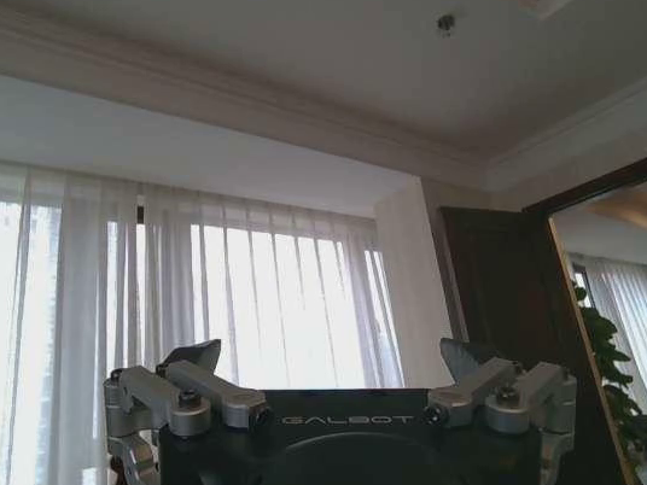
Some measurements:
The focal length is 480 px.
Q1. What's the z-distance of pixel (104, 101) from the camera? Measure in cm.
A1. I'd say 176.3 centimetres.

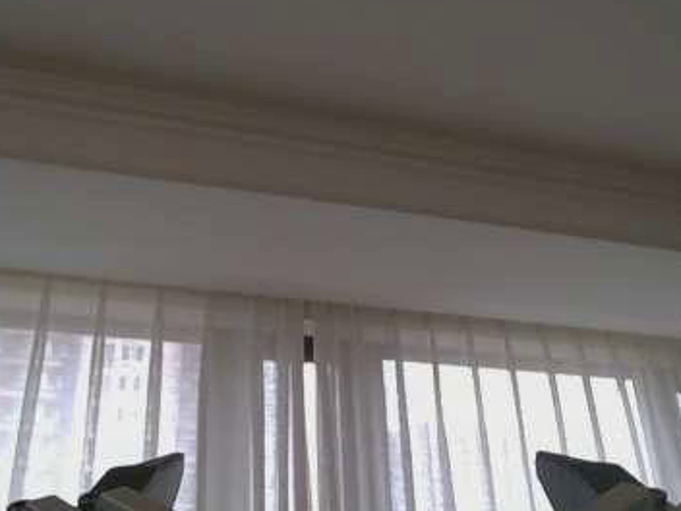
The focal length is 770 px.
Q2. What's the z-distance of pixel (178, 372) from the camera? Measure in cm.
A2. I'd say 262.0 centimetres.

